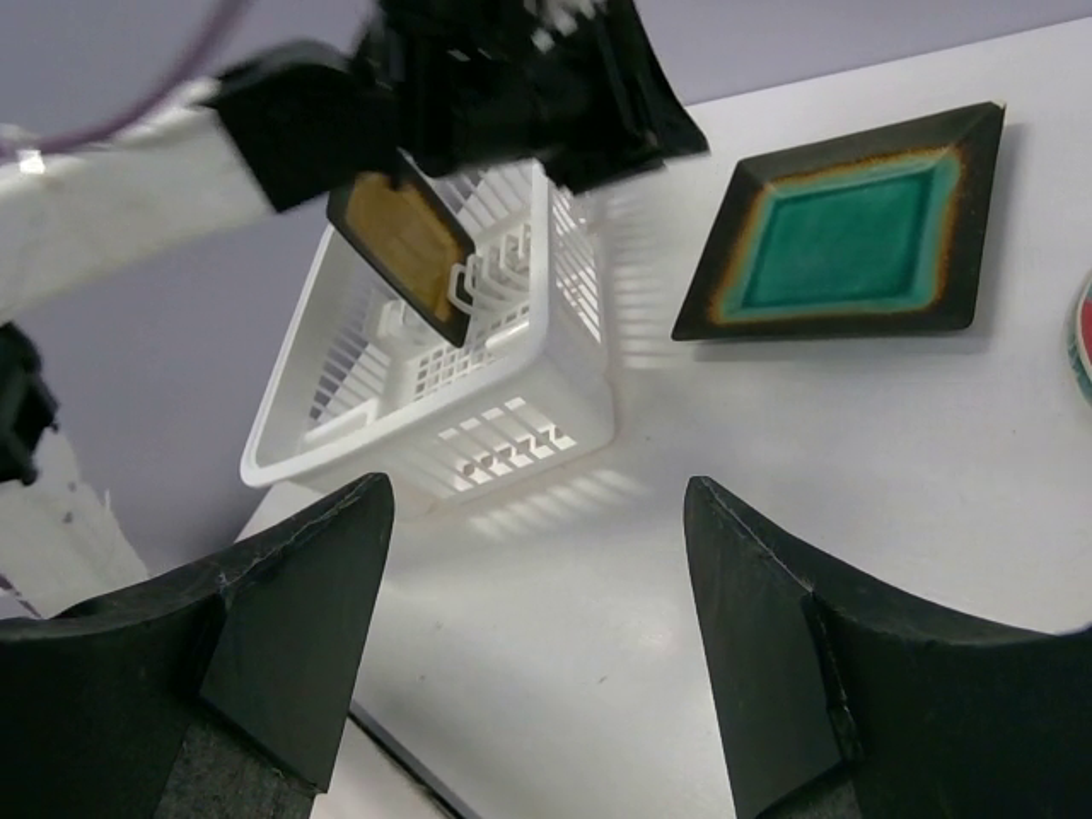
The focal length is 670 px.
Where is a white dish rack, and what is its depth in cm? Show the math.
Pixel: (335, 383)
Edge pixels: (278, 356), (601, 327)
Apparent size = √((601 - 278)² + (356 - 327)²) = 324 px
True size ≈ 31.1 cm
Depth = focal length · true size / apparent size = 670 · 31.1 / 324 = 64.3 cm
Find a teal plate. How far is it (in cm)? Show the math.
Pixel: (850, 234)
Edge pixels: (714, 225), (987, 217)
Apparent size = √((987 - 714)² + (225 - 217)²) = 273 px
True size ≈ 20.3 cm
Depth = focal length · true size / apparent size = 670 · 20.3 / 273 = 49.8 cm
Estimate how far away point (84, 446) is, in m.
0.713
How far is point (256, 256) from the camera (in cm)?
81.3
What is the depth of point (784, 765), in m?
0.082
